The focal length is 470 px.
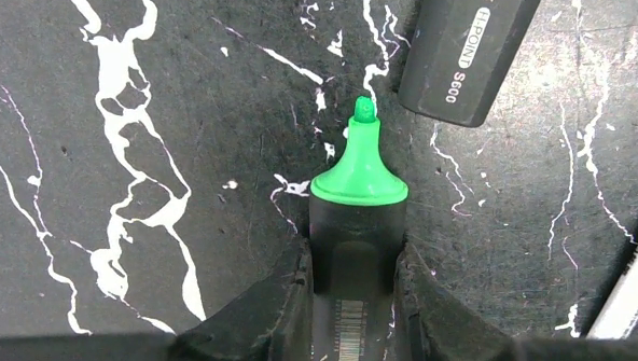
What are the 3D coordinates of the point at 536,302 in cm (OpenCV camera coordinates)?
(7.4, 4.2, 15.1)

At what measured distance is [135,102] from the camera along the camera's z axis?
135 millimetres

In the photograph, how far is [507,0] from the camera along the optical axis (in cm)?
10.1

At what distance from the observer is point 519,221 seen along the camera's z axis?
13.9 centimetres

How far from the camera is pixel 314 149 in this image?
0.14 m

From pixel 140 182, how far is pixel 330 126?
61 millimetres

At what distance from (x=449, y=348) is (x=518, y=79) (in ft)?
0.27

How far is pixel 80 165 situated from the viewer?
146 mm

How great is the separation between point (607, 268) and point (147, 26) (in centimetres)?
15.5

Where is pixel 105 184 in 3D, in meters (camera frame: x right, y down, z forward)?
(-0.065, 0.002, 0.148)

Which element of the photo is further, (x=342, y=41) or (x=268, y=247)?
(x=268, y=247)

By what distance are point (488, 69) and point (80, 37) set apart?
0.11 metres

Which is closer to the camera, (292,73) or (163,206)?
(292,73)

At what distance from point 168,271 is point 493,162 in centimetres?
11.1

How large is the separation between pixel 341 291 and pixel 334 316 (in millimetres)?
11

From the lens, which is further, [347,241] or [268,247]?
[268,247]

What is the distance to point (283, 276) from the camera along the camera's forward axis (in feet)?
0.37

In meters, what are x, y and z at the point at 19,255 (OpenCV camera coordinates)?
(-0.100, 0.025, 0.164)

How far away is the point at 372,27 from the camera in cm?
12.0

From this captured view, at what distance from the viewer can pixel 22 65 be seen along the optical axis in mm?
134

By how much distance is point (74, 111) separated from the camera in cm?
13.8
